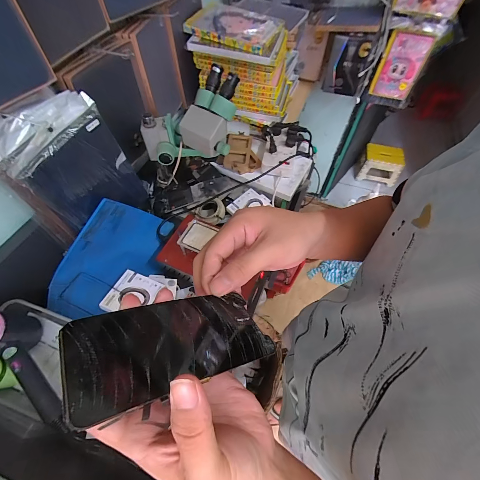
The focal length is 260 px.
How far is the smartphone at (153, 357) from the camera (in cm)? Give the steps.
Edge pixels: (65, 418), (270, 337)
True span parallel to the image plane ≈ 15.7 cm
Apparent span = √((270 - 65)² + (418 - 337)²) = 220 px
Distance from the camera = focal length · true span / apparent span = 260 · 15.7 / 220 = 18.6 cm
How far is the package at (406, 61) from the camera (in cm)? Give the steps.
Edge pixels: (416, 32), (388, 99)
True span parallel to the image plane ≈ 29.1 cm
Apparent span = √((416 - 388)² + (99 - 32)²) = 73 px
Distance from the camera = focal length · true span / apparent span = 260 · 29.1 / 73 = 103.6 cm
